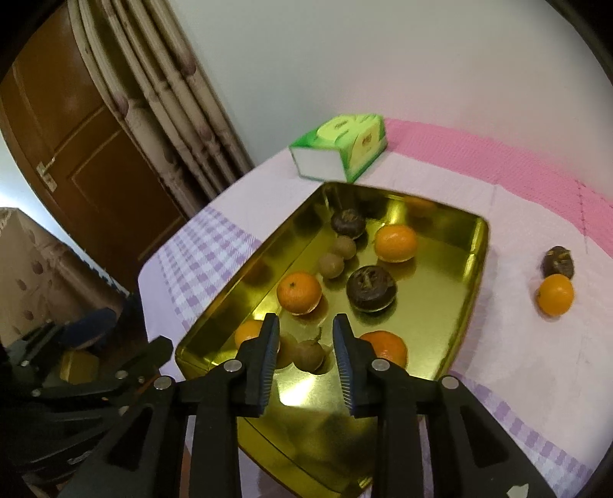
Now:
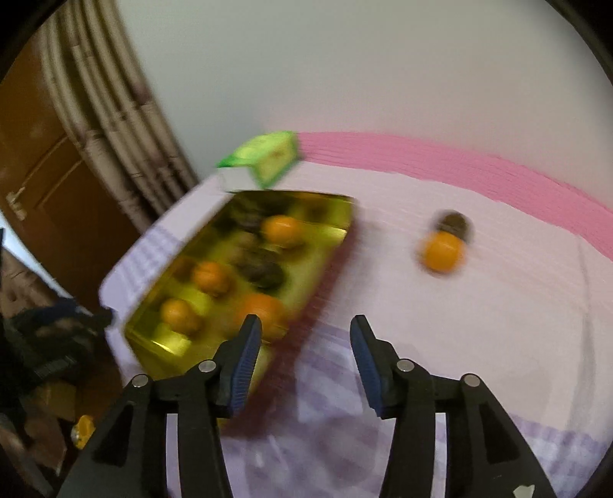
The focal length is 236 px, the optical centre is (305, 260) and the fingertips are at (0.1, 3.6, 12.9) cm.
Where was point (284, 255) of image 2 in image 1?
[390, 271]
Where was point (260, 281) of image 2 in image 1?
[369, 306]
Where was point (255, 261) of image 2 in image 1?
[365, 279]
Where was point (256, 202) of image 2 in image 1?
[352, 199]
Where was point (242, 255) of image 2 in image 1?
[339, 265]
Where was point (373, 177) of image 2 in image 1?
[475, 186]
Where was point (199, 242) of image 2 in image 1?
[277, 240]
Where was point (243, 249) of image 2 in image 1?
[341, 258]
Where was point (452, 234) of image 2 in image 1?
[566, 278]
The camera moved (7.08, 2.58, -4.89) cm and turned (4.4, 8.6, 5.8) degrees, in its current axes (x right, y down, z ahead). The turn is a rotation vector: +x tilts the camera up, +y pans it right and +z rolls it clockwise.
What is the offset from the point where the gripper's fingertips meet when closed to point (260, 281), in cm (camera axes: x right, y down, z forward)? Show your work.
Same point in image 1: (369, 306)
Lens distortion: small
Without the rotation = (369, 306) rotated by (-4.4, -8.6, -5.8) degrees = (338, 319)
Shift in x = 338 - 260 = 78 px
Pixels from centre = 338 - 305 = 33 px
Depth = (focal length · move right - pixels from centre · move ahead) / shift = (236 · 7.08 - 33 · (-4.89)) / 78 = (1670.88 - (-161.37)) / 78 = 1832.25 / 78 = 23.5 cm
Right of the camera = (x - centre x) · depth / focal length = (260 - 305) · 23.5 / 236 = -4.5 cm
Down from the camera = (y - centre y) · depth / focal length = (281 - 260) · 23.5 / 236 = 2.1 cm
Offset = (right, down, depth) - fingertips = (-4.5, 2.1, 23.5) - (0.1, 3.6, 12.9) = (-4.6, -1.5, 10.6) cm
Would the fingertips close on that exact spot? no
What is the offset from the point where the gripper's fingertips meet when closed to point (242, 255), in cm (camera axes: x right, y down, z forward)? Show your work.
Same point in image 1: (339, 265)
Lens distortion: small
Without the rotation = (339, 265) rotated by (-4.4, -8.6, -5.8) degrees = (305, 281)
Shift in x = 305 - 242 = 63 px
Pixels from centre = 305 - 305 = 0 px
Depth = (focal length · move right - pixels from centre · move ahead) / shift = (236 · 7.08 - 0 · (-4.89)) / 63 = (1670.88 - 0) / 63 = 1670.88 / 63 = 26.5 cm
Right of the camera = (x - centre x) · depth / focal length = (242 - 305) · 26.5 / 236 = -7.1 cm
Down from the camera = (y - centre y) · depth / focal length = (255 - 260) · 26.5 / 236 = -0.6 cm
Offset = (right, down, depth) - fingertips = (-7.1, -0.6, 26.5) - (0.1, 3.6, 12.9) = (-7.2, -4.2, 13.6) cm
Would the fingertips close on that exact spot? no
